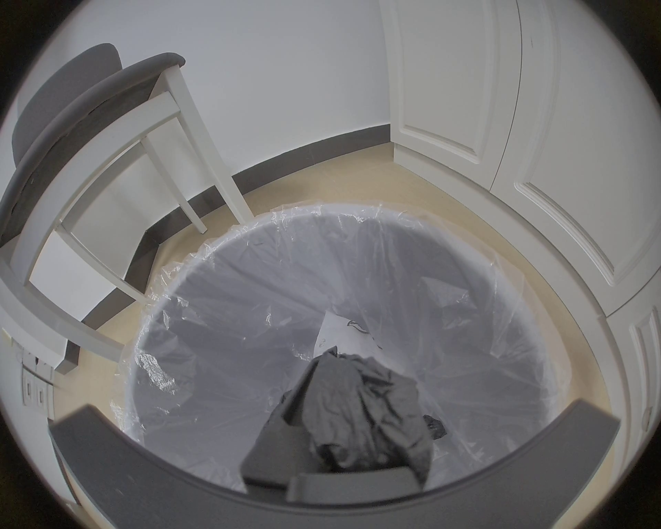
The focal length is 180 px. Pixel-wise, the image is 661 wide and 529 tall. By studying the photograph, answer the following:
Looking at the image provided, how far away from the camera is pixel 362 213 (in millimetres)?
103

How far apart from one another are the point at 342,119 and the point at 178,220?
80.2cm

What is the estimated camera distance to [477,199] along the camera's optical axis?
1.223 ft

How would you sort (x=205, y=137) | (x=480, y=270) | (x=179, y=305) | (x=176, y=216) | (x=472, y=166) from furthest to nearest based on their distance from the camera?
(x=176, y=216)
(x=472, y=166)
(x=205, y=137)
(x=179, y=305)
(x=480, y=270)

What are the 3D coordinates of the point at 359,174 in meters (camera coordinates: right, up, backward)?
(0.104, 0.333, -0.602)

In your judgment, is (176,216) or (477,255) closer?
(477,255)

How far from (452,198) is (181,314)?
24.85 inches

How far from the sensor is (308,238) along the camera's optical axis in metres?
0.120

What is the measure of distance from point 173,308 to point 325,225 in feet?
0.389

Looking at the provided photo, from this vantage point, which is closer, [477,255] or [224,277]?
[477,255]

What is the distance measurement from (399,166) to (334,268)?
661 millimetres

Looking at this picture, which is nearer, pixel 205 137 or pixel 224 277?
pixel 224 277

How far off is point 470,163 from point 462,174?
0.041m

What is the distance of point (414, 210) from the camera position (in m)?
0.448

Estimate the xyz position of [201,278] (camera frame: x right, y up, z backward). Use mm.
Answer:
(-91, -9, -108)

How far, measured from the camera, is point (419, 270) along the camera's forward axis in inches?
3.86

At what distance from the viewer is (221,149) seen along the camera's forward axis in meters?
0.515

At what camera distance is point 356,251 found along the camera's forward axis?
0.380ft

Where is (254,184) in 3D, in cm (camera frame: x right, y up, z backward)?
(-31.5, 33.5, -66.1)

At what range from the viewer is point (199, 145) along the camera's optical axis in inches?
7.76

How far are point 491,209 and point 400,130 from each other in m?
0.378

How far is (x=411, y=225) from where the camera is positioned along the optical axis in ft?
0.300

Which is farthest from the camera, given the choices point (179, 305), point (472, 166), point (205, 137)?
point (472, 166)
